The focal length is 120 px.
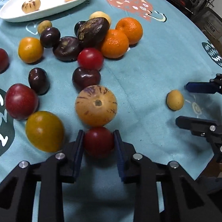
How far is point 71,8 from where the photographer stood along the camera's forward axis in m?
0.187

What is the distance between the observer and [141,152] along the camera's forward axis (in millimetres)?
133

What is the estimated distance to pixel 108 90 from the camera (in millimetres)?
116

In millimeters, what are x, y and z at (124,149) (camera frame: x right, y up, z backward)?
(10, -30, -91)

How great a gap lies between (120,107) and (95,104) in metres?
0.045

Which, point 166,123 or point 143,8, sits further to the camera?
point 143,8

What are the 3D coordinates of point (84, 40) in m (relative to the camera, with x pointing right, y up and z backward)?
(-0.030, 0.083, -0.125)

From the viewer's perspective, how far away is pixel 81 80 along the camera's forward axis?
12.4cm

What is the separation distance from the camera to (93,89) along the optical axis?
110mm

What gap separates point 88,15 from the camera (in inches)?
7.34

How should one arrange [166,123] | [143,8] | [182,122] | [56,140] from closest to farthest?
[56,140], [182,122], [166,123], [143,8]

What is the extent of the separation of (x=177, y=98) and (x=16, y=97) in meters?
0.186

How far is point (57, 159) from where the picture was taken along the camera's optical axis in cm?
7.2

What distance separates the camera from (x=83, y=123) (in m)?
0.130

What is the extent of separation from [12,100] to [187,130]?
22.2 cm

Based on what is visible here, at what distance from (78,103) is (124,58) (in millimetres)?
106

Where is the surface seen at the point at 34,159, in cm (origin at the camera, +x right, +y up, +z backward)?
(-8.0, -5.4, -10.6)

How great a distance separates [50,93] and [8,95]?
0.169 ft

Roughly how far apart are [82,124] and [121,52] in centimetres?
10.5

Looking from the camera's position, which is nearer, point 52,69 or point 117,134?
point 117,134

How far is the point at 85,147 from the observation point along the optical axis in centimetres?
11.0

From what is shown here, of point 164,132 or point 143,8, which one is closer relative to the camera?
point 164,132

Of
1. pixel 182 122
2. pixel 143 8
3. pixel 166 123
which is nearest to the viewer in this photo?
pixel 182 122
